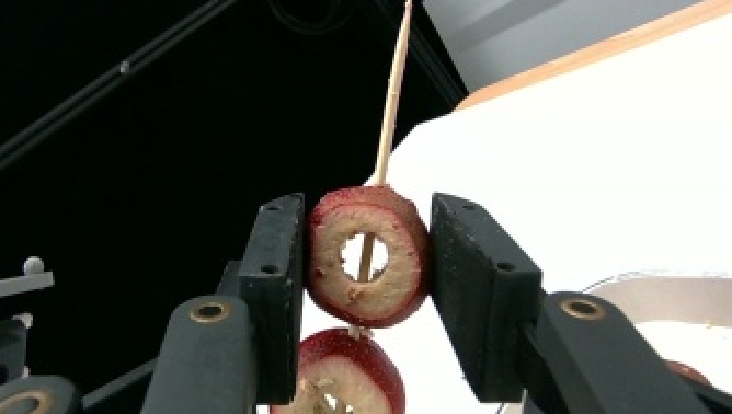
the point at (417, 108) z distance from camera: 1.59 m.
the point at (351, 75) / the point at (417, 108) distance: 0.25 m.
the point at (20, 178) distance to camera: 0.97 m.
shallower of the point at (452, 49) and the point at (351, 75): The point at (351, 75).
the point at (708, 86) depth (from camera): 0.27 m.
